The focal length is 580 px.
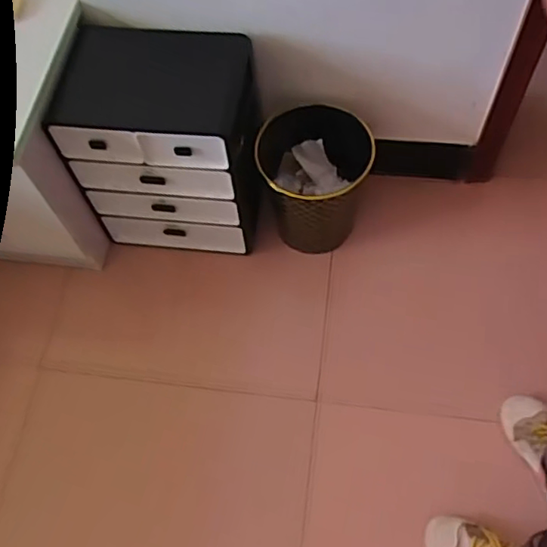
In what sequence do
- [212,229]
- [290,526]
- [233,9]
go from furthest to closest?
[212,229], [290,526], [233,9]

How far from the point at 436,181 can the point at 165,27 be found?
0.705 metres

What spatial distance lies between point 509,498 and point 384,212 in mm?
637

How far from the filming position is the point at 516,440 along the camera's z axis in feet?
3.557

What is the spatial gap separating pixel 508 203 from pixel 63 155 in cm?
95.9

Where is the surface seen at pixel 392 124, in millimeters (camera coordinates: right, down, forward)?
(255, -320, 1255)

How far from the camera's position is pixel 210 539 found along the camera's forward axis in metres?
1.160

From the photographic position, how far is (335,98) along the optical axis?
1.204 m

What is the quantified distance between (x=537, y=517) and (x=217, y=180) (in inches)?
34.40

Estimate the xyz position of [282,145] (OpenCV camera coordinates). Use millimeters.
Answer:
(21, -279, 1271)

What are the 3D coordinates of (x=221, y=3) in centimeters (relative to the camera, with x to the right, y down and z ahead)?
(-8.8, -46.2, 99.9)

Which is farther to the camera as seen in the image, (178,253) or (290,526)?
(178,253)

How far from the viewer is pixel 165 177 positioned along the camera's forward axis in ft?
3.622

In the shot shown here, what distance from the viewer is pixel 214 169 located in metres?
1.067

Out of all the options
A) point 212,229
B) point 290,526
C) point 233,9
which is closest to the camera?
point 233,9

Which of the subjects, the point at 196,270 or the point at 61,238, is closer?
the point at 61,238

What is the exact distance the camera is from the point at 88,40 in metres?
1.116

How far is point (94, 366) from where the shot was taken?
119.9cm

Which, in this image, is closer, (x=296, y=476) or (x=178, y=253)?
(x=296, y=476)

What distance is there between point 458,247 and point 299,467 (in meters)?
0.597

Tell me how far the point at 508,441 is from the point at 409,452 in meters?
0.191

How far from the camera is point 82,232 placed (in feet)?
3.943

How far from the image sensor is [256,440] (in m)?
1.192
